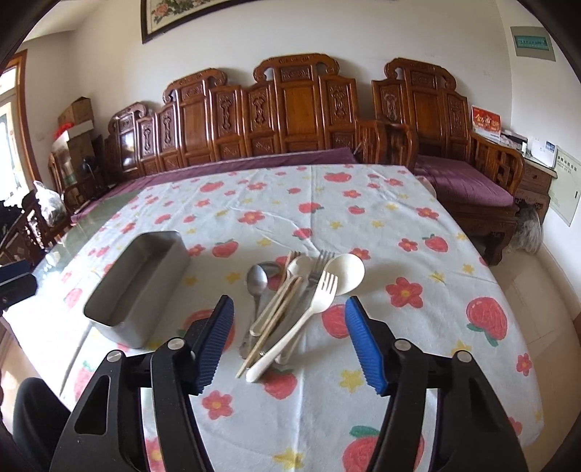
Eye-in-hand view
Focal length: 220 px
Camera-to-spot at pixel (187, 162) range, in inches? Answer in JSON.
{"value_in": 54.0}
At what distance from the camera does the spot at pixel (289, 109) appear, in inches? Answer in JSON.
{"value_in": 45.4}
Can you tell how far the spot at pixel (169, 166) is from the camera, in inches? Answer in JSON.
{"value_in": 54.9}
Estimate the camera's range to the spot at pixel (160, 265). Measure in inches. Answer in JSON.
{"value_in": 11.2}
